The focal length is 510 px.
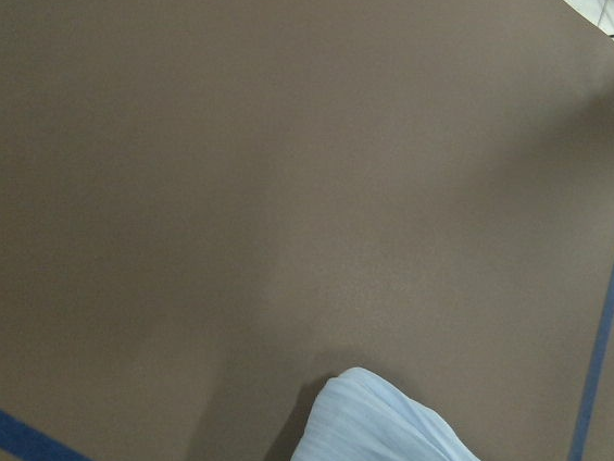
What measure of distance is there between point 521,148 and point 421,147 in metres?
0.08

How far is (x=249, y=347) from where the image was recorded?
217 millimetres

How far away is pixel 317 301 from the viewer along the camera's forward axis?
0.23 metres

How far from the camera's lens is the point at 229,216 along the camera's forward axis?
0.23 metres

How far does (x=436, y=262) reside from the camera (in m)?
0.27

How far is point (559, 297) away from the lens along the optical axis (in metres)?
0.30

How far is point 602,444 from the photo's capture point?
0.29 meters

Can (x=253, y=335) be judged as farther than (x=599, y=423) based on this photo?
No

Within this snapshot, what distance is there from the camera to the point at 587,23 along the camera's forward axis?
0.38 metres

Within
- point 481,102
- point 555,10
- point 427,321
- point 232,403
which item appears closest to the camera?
point 232,403

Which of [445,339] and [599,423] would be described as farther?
[599,423]

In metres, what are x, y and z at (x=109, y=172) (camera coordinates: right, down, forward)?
(-0.082, -0.024, 0.210)

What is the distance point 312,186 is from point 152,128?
78mm

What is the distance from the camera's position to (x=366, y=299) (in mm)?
246

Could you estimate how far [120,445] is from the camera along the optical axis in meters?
0.19

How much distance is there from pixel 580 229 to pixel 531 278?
0.195 feet

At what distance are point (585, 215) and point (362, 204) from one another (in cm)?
16.9

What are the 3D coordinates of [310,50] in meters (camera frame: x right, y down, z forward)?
(0.002, -0.095, 0.267)

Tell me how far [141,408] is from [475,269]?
18.5 cm

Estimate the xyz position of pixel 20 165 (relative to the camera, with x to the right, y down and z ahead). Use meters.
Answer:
(-0.111, -0.025, 0.196)

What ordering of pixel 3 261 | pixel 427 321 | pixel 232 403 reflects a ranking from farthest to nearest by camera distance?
pixel 427 321, pixel 232 403, pixel 3 261

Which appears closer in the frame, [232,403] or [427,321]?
[232,403]

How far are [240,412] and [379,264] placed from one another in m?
0.10
